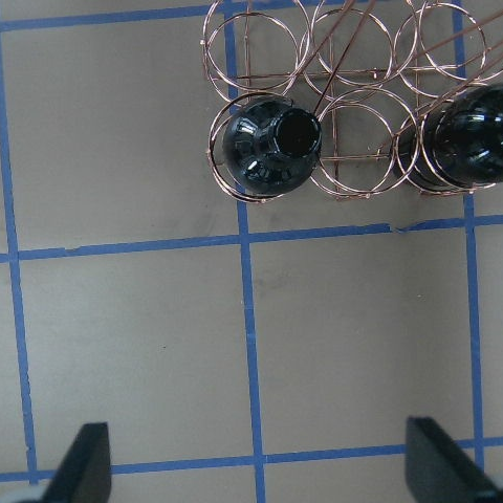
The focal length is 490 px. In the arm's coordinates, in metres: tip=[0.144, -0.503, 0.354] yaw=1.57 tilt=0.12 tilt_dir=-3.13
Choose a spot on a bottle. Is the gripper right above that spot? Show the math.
Bottle: at (270, 136)
Spot straight below the gripper: (232, 310)
Gap right in the picture ≈ 0.019 m
Gap up in the picture ≈ 0.121 m
Picture right, in the arm's axes = (cos(yaw), sin(yaw)) = (cos(1.57), sin(1.57)) = (0.001, 1.000)
Picture up, in the arm's axes = (-sin(yaw), cos(yaw)) = (-1.000, 0.001)
Move = gap right · picture right + gap up · picture up = 0.019 · (0.001, 1.000) + 0.121 · (-1.000, 0.001) = (-0.121, 0.019) m
Goal = tip + move = (0.144, -0.503) + (-0.121, 0.019) = (0.023, -0.484) m
Distance to move = √((-0.121)² + 0.019²) = 0.122 m
Lined up (within 0.02 m)? 0.122 ≥ 0.02, so no
